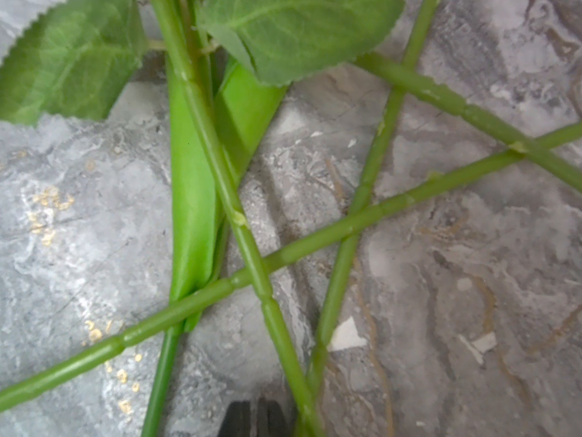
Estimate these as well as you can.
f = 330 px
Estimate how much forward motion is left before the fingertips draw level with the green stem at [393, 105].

Along where the gripper points, the separation between its tips and the green stem at [393, 105] is 2.0 in.

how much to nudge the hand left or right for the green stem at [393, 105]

The side offset from the fingertips to the green stem at [393, 105] works out to 1.7 in right.

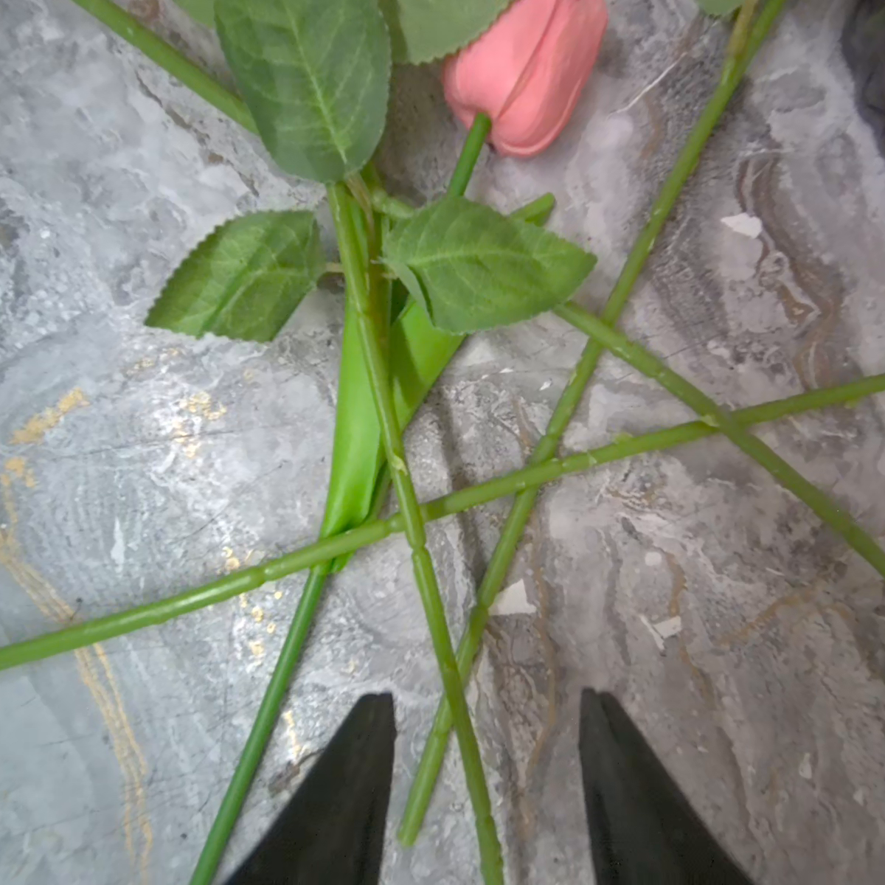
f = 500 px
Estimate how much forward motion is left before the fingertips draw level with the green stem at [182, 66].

Along where the gripper points, the separation between its tips and the green stem at [182, 66] is 4.0 in.

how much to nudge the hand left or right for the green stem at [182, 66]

The side offset from the fingertips to the green stem at [182, 66] works out to 3.4 in left.

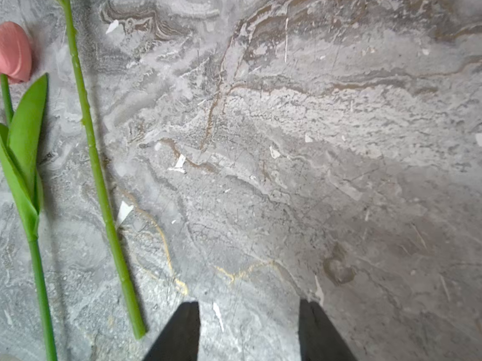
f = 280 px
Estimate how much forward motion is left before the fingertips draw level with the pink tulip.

Along where the gripper points, the separation between its tips and the pink tulip is 6.3 in.

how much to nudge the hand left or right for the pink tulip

The side offset from the fingertips to the pink tulip works out to 7.5 in left.

